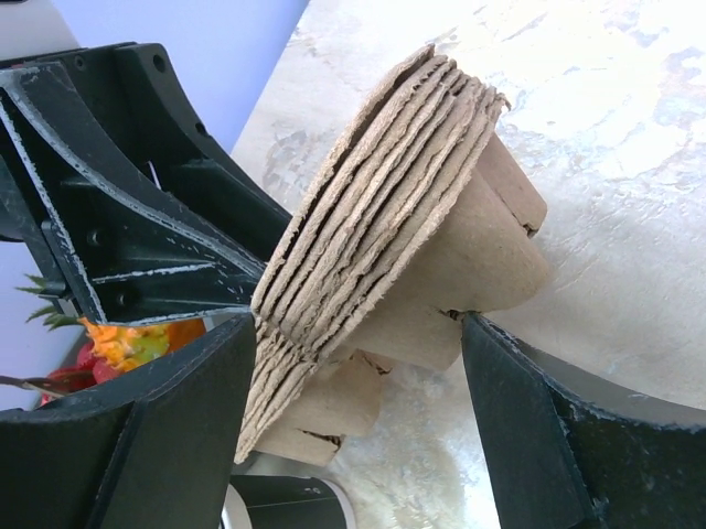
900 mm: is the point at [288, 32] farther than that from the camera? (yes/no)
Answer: No
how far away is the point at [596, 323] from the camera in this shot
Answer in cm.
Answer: 23 cm
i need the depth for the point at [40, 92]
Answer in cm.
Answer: 14 cm
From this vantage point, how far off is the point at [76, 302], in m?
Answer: 0.18 m
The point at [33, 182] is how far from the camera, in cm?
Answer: 16 cm
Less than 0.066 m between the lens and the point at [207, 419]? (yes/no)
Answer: No
